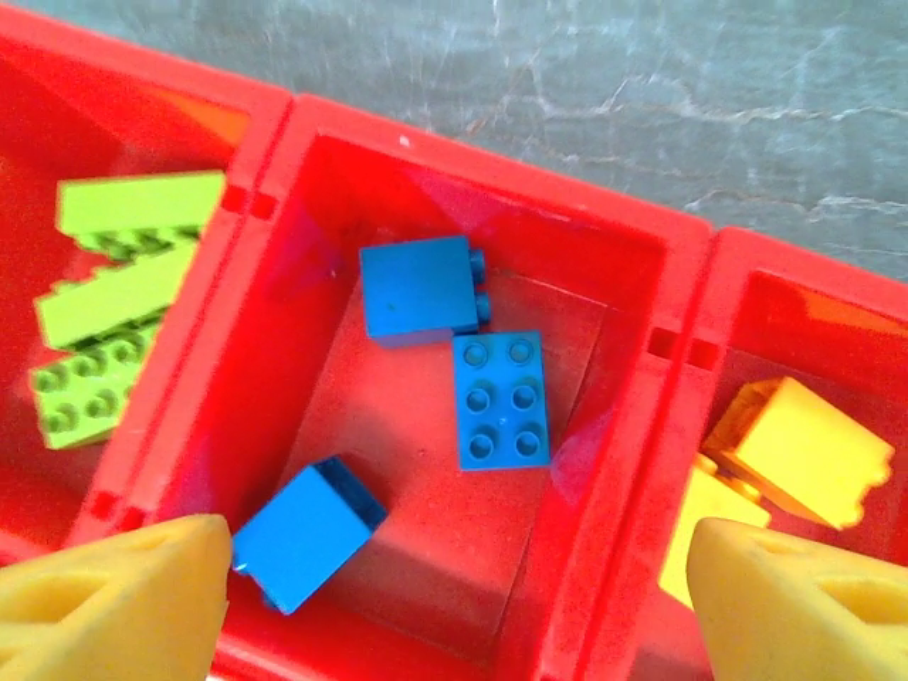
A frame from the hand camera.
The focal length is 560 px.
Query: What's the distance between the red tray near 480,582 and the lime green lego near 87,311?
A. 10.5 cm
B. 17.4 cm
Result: B. 17.4 cm
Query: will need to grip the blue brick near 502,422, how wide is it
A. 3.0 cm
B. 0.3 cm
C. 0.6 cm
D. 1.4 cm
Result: A. 3.0 cm
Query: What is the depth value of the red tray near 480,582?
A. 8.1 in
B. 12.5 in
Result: A. 8.1 in
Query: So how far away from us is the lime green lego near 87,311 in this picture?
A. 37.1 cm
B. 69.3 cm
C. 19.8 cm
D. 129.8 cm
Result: C. 19.8 cm
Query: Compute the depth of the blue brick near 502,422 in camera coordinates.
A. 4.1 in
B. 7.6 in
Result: B. 7.6 in
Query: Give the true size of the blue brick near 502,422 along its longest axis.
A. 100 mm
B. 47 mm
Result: B. 47 mm
